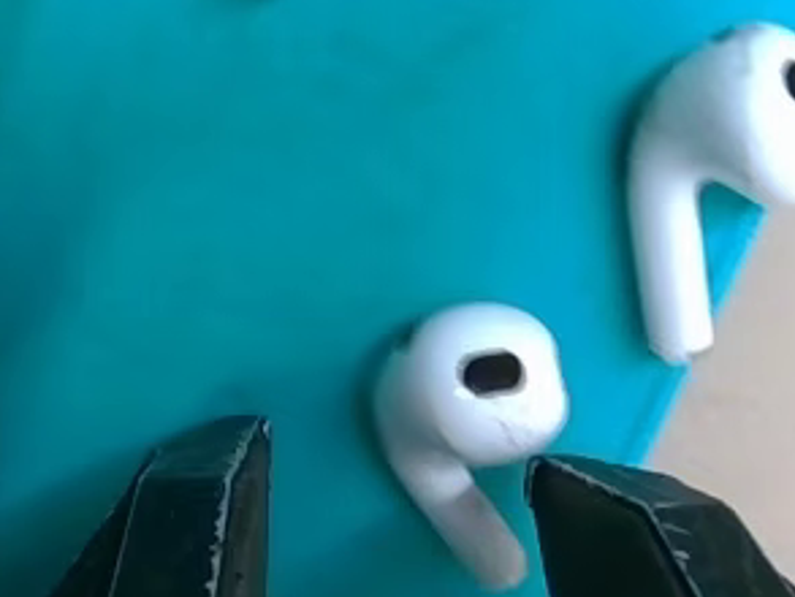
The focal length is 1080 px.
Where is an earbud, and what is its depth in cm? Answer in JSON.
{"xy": [468, 424], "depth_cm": 9.5}
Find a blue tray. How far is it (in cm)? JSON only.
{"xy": [158, 207], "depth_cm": 9.3}
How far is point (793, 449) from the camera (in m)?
0.115
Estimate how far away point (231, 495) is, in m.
0.079
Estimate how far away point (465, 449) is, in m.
0.097
